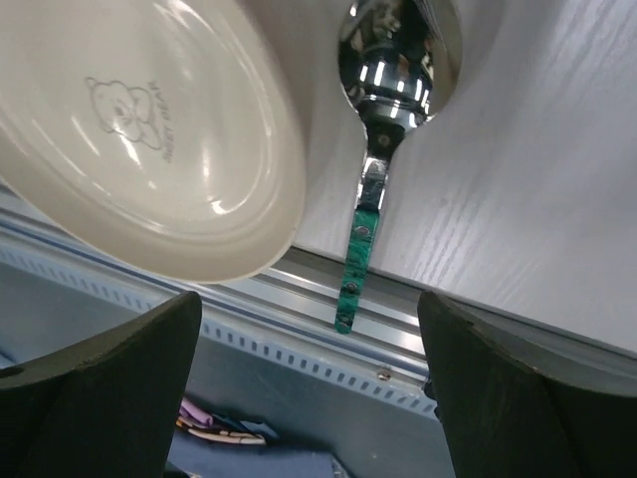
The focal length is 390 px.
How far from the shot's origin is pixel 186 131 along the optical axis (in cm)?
19.8

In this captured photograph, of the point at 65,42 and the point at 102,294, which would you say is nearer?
the point at 65,42

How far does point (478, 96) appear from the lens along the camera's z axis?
14.2 cm

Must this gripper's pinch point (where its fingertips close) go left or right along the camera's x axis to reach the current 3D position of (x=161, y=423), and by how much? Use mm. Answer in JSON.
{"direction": "left", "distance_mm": 40}

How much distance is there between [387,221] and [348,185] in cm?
2.8

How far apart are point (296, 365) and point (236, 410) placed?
176 millimetres

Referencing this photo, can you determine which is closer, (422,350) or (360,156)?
(360,156)

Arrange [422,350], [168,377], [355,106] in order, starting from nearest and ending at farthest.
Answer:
1. [168,377]
2. [355,106]
3. [422,350]

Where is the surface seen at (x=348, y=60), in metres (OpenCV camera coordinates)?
(0.011, -0.063, 0.134)

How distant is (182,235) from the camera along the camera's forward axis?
251 millimetres

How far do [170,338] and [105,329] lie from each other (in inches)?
14.28

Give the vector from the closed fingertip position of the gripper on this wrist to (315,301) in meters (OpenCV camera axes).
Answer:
(0.001, 0.020, 0.117)

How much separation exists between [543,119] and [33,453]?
16.9 cm

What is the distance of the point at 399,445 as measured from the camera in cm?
38.9

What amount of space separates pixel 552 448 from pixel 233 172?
181 mm

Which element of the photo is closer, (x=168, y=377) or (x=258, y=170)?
(x=168, y=377)

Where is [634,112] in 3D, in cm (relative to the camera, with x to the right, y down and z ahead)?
(10.6, -4.4, 13.0)

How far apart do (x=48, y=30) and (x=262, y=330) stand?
0.755ft

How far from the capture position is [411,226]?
196 millimetres

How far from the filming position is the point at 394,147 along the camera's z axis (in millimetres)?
154

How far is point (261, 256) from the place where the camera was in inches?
8.41

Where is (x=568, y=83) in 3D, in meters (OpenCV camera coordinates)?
(0.084, -0.054, 0.130)

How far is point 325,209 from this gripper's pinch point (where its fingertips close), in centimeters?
6.8

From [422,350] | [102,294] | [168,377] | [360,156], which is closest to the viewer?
[168,377]

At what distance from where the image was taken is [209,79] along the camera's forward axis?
6.78 inches

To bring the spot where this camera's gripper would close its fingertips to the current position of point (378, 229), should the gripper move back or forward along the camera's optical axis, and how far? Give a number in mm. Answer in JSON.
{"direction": "forward", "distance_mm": 55}

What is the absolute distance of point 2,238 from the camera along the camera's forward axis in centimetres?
34.5
